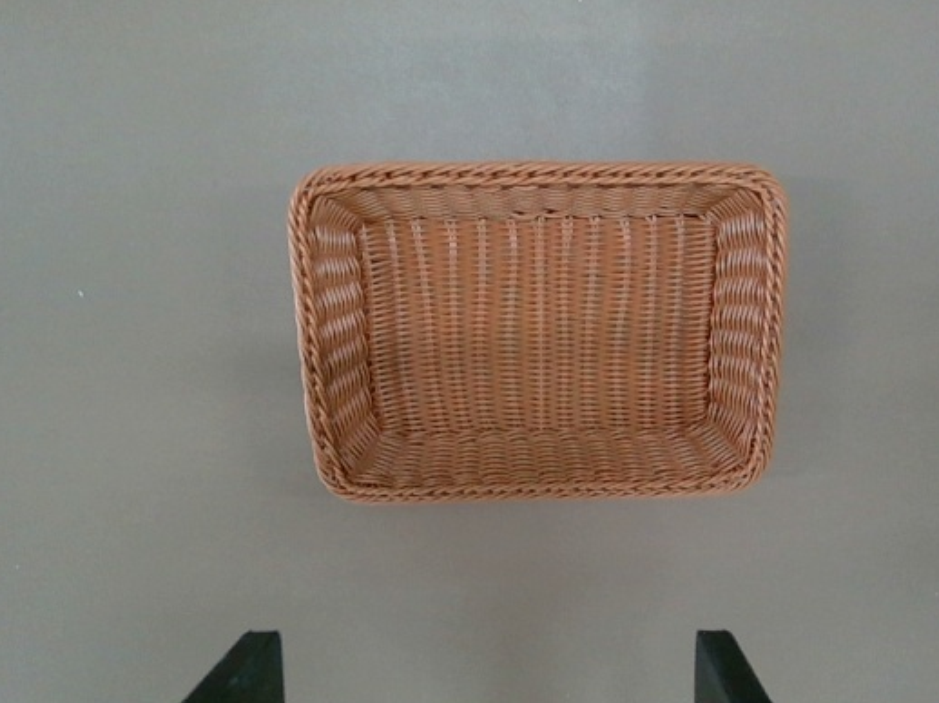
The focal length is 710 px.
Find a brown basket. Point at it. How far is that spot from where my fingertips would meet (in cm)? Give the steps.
Where the fingertips would meet: at (490, 646), depth ≈ 16.4 cm
Brown basket: at (526, 328), depth ≈ 55.3 cm
Ahead = object depth - fingertip depth = 55.3 - 16.4 = 38.9 cm
Right of the fingertips ≈ 0.4 cm
Down from the fingertips ≈ -10.3 cm
Distance = √(ahead² + right² + down²) = √(38.9² + 0.4² + (-10.3)²) = 40.2 cm
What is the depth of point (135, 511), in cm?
58.2
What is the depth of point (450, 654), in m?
0.633
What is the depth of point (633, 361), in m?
0.563
